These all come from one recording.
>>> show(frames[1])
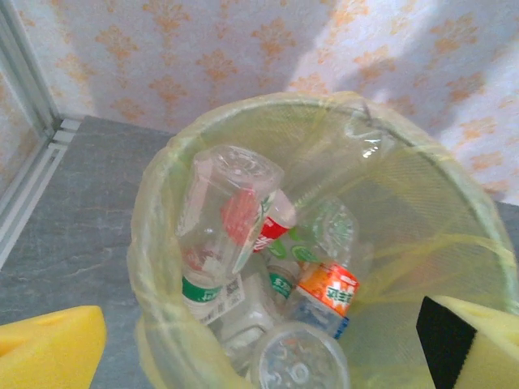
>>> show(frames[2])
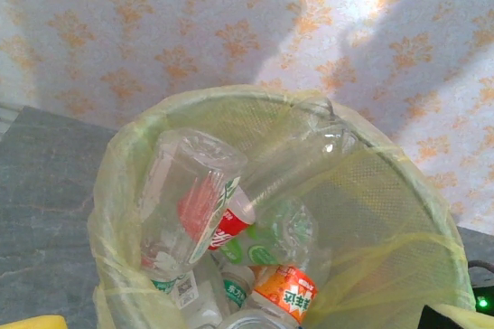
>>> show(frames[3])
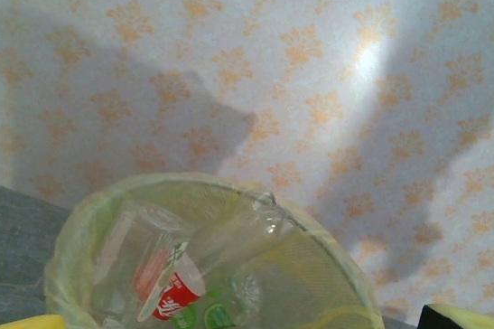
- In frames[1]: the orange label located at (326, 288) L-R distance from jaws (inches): 2.7 right
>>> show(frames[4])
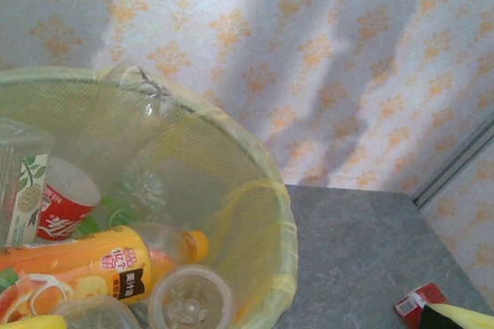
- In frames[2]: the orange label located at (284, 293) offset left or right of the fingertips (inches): 1.7 right
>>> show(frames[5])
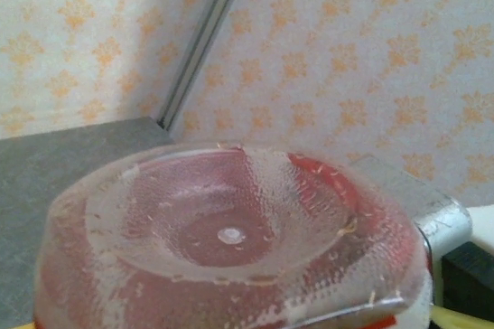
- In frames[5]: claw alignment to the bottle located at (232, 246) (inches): 0.1 left, 1.2 up
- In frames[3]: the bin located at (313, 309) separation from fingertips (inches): 11.7
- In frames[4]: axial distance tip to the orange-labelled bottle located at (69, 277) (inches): 4.3
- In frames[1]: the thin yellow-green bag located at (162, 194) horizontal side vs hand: left
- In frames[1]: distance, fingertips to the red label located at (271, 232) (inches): 8.1
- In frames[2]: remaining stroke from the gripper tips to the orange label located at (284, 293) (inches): 8.0
